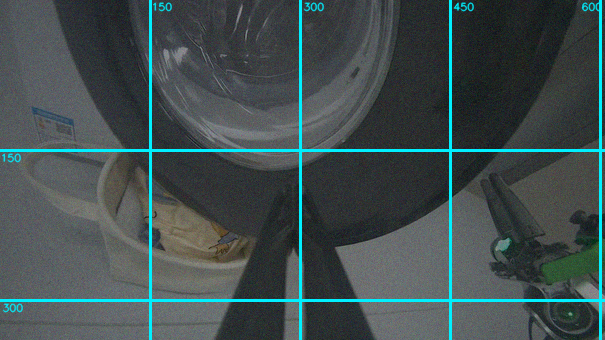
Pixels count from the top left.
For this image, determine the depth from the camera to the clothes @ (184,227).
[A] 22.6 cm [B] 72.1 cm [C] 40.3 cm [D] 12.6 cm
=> C
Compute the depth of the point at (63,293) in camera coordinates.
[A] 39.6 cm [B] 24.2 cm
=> A
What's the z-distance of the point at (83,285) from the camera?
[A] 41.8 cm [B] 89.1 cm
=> A
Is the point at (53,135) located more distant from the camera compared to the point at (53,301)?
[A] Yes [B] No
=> A
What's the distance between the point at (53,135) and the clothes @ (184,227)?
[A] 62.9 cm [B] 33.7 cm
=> B
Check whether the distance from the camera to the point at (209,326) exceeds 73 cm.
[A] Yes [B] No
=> B
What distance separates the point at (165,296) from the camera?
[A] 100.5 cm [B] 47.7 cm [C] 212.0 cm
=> B
